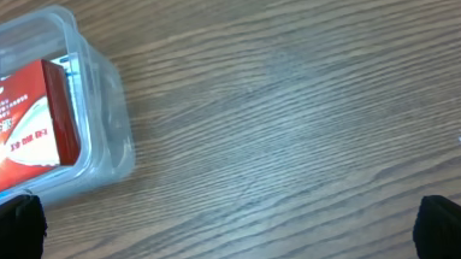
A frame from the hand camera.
Tell me which way, left or right, the TCP should go for the red box at (28,143).
Easy: left.
find the forward offset of the red box at (28,143) from the fingertips along the tool axis
I need it in inches. No need to be exact.
Roughly 7 inches.
